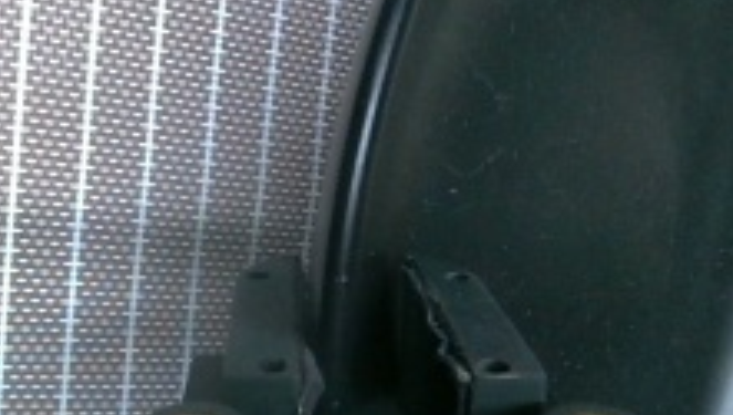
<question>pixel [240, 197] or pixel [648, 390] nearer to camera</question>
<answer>pixel [240, 197]</answer>
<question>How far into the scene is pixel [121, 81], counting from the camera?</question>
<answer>0.142m</answer>
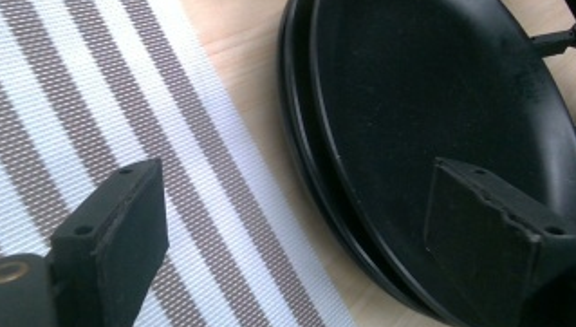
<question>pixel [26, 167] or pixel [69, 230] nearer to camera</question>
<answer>pixel [69, 230]</answer>
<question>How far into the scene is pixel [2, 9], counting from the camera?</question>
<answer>0.133m</answer>
